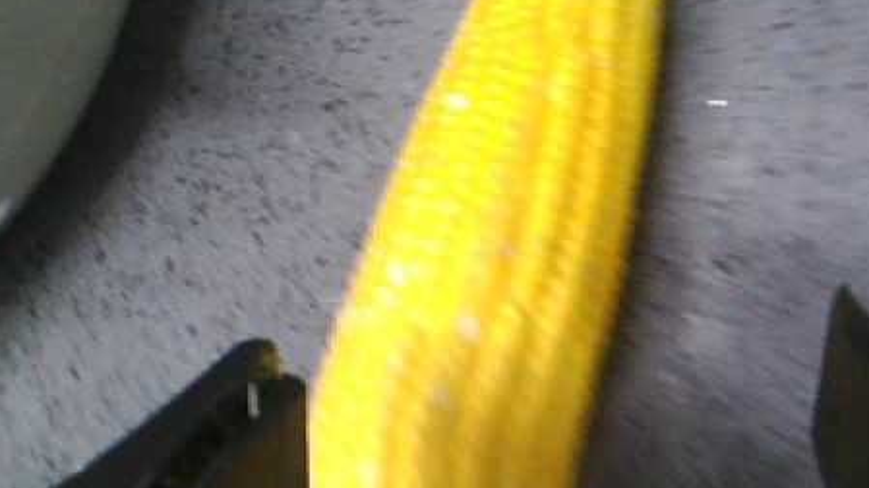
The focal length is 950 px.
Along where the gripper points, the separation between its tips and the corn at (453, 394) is 4.3 cm.
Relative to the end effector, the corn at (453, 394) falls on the left.
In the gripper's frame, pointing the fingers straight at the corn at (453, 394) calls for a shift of 1.8 cm left and 3.0 cm down.
